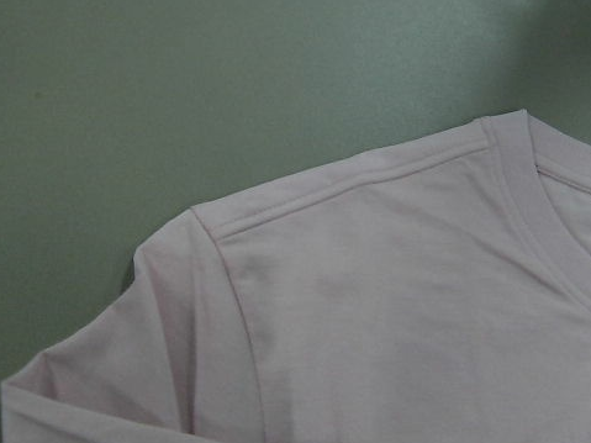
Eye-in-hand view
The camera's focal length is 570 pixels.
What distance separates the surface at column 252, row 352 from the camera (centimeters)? That's 20.4 cm.
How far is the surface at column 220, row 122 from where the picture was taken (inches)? It's roughly 9.1 in from the lens.
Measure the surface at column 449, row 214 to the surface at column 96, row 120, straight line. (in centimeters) My estimate is 14.6 cm.
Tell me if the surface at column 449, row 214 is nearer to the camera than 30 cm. Yes.
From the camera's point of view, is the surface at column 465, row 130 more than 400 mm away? No.
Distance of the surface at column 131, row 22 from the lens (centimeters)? Around 24.1 cm.
